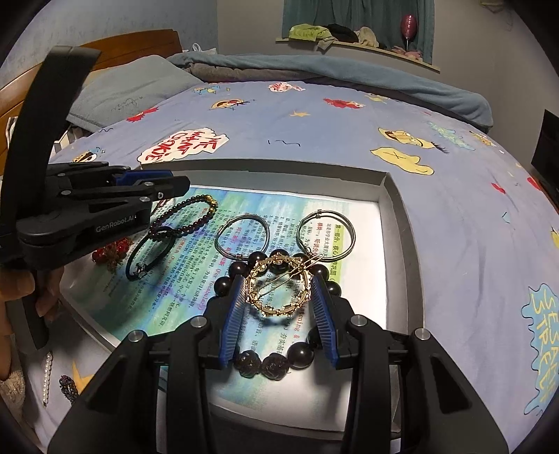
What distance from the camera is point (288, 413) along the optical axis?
0.078 metres

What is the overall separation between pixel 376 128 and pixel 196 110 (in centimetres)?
47.8

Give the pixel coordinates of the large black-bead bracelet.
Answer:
(276,363)

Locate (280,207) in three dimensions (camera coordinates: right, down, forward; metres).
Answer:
(0.004, -0.019, 0.195)

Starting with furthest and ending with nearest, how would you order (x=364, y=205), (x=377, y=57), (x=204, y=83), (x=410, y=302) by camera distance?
(x=377, y=57)
(x=204, y=83)
(x=364, y=205)
(x=410, y=302)

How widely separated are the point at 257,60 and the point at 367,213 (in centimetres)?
108.9

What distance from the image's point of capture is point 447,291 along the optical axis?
120 millimetres

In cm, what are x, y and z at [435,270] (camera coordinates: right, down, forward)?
(12.7, 3.3, 13.6)

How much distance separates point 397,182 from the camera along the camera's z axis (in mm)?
226

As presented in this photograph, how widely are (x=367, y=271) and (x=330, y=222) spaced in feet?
0.177

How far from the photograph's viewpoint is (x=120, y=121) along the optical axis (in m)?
0.504

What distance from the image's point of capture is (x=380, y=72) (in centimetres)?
72.0

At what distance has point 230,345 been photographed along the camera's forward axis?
7.4cm

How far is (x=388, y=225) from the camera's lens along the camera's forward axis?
0.508 ft

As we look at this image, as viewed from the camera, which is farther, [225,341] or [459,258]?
[459,258]

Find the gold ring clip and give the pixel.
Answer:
(278, 289)

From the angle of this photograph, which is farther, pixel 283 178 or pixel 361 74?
pixel 361 74

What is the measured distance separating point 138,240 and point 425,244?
0.863 ft

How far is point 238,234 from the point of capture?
0.176 m
